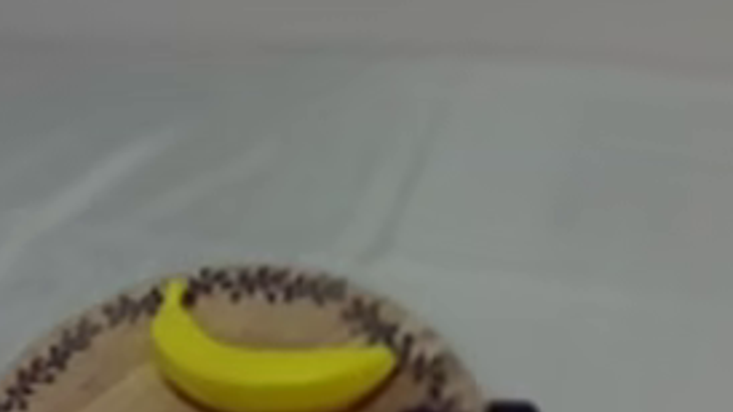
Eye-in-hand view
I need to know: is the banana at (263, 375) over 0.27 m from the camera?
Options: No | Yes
Yes
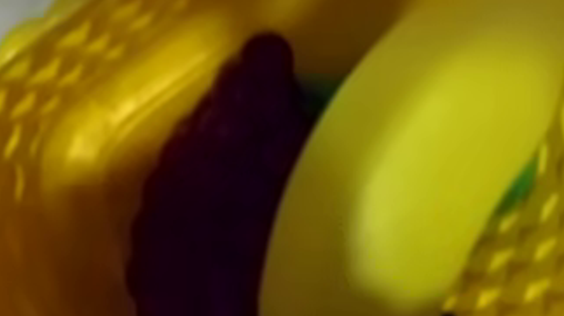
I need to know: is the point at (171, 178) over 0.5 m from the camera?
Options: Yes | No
No
